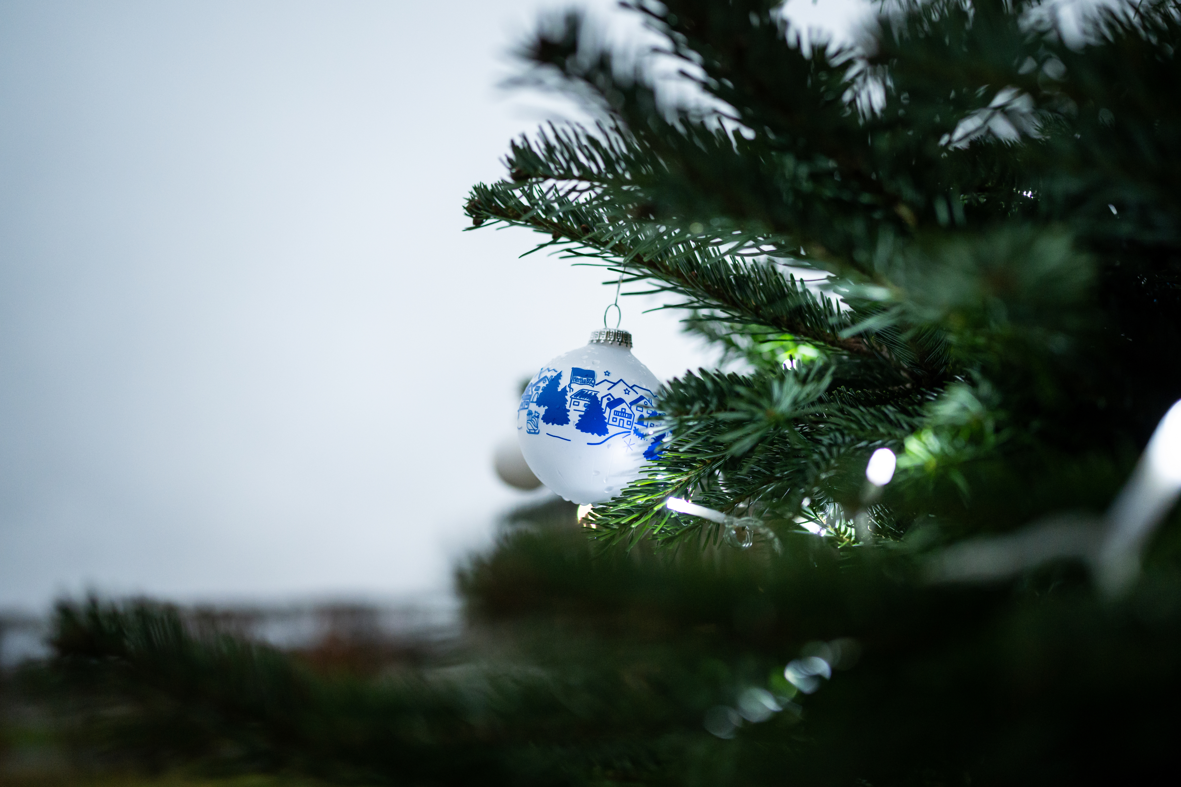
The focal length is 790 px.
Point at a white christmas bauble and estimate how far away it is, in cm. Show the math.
Pixel: (590, 420)
Edge pixels: (567, 499), (616, 330)
Size in pixels = √((616 - 567)² + (499 - 330)²) = 176 px
Actual size ≈ 7.6 cm
Depth = focal length · actual size / size in pixels = 790 · 7.6 / 176 = 34.1 cm
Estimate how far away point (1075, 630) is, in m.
0.131
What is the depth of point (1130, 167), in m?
0.170
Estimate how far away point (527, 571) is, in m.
0.148
